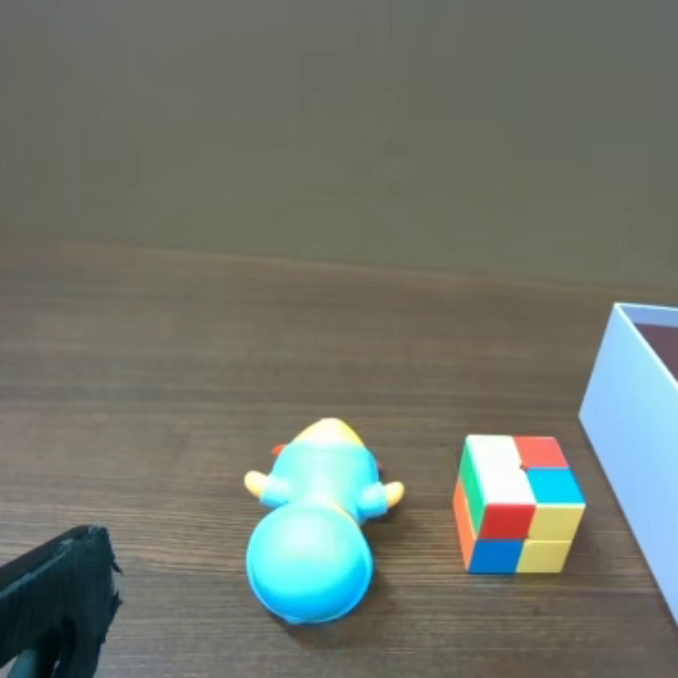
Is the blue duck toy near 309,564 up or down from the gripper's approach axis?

down

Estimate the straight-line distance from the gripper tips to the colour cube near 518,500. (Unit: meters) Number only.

0.197

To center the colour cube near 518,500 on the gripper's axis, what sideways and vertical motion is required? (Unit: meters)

right: 0.050, down: 0.118

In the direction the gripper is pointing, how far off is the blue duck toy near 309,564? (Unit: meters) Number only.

0.111

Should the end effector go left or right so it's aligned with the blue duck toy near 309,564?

left

